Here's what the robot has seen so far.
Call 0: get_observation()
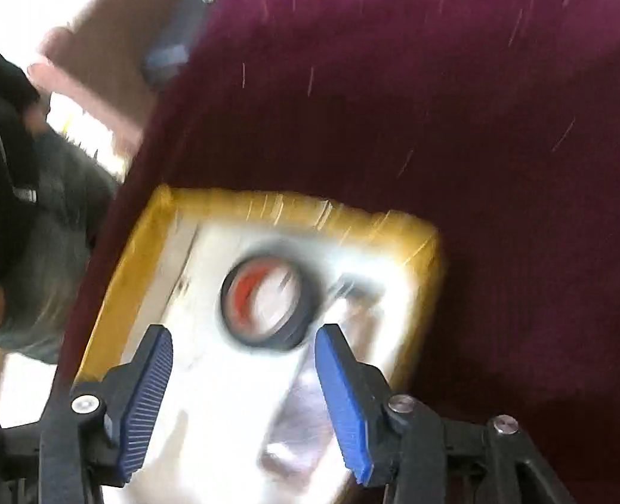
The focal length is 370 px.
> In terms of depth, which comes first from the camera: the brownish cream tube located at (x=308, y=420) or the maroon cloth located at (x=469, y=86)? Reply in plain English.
That would be the brownish cream tube.
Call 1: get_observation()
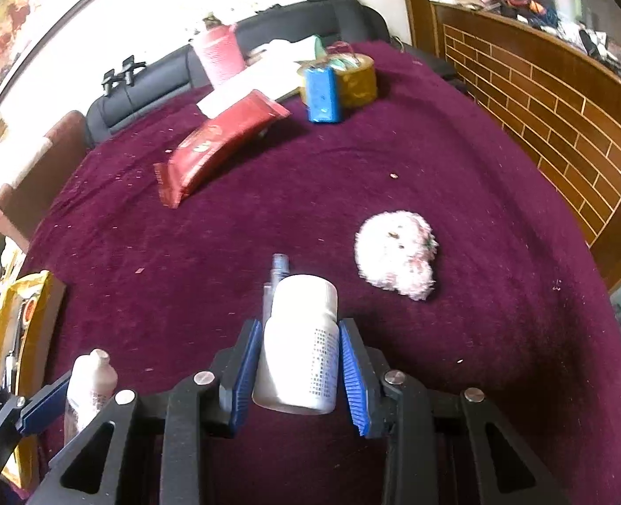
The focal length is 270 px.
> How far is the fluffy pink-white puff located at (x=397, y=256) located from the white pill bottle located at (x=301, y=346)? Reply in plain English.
That's roughly 75mm.
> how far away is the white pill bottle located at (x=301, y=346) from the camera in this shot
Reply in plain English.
The depth is 99mm.
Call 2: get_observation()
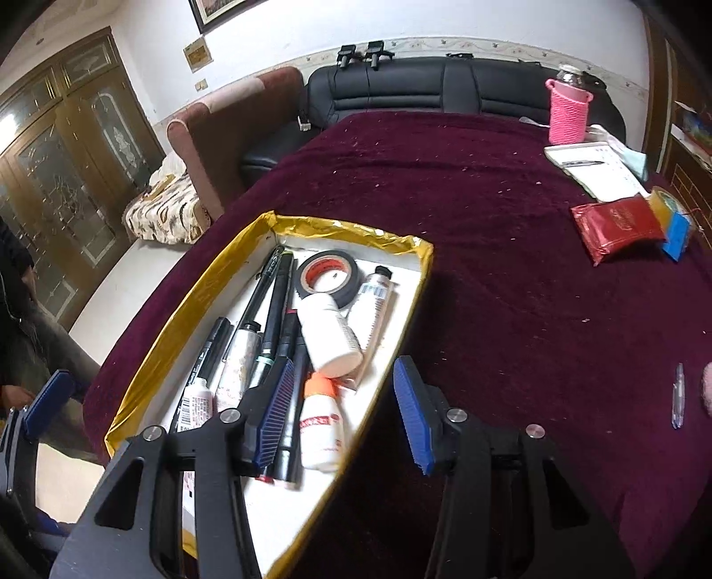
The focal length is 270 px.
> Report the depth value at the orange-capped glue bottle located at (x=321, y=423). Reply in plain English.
Around 156mm.
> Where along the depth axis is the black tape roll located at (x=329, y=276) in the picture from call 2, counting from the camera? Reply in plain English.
Estimated at 259mm.
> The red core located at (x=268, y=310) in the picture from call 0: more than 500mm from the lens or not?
No
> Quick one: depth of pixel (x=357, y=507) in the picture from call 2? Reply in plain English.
Approximately 138mm.
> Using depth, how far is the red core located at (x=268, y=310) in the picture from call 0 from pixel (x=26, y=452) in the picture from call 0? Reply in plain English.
Close to 163mm.
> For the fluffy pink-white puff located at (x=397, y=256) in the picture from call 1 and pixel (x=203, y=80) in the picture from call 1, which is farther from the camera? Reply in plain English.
That's pixel (x=203, y=80) in the picture from call 1.
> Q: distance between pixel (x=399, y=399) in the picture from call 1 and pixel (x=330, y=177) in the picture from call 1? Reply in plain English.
Just about 201mm.
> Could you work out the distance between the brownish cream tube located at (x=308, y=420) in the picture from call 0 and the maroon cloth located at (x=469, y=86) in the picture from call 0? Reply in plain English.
About 225mm.
